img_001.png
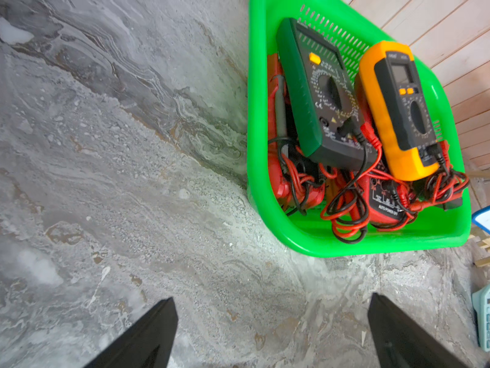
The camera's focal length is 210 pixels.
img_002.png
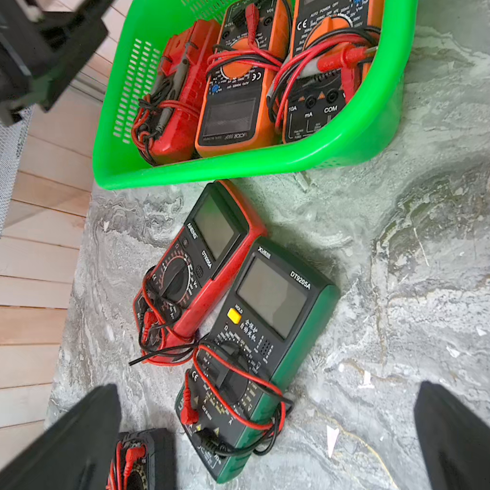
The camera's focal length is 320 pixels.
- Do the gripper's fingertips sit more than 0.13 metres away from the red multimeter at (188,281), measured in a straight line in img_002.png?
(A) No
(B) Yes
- (B)
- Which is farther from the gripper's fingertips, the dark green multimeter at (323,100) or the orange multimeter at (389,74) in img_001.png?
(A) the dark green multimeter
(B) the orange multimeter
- (B)
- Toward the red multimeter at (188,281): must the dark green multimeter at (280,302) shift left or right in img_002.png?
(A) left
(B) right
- (A)
